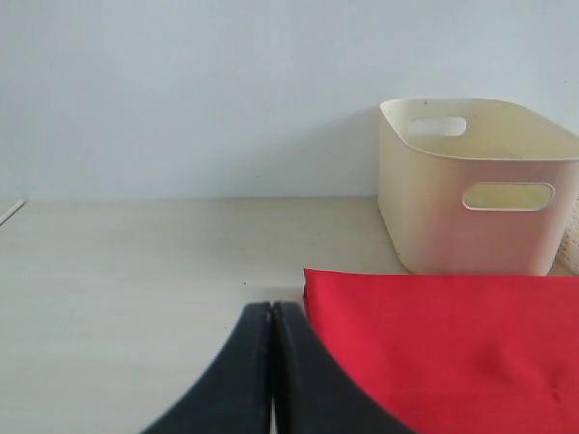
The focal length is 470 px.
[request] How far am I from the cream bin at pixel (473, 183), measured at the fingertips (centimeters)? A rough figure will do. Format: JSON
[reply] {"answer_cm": 38}
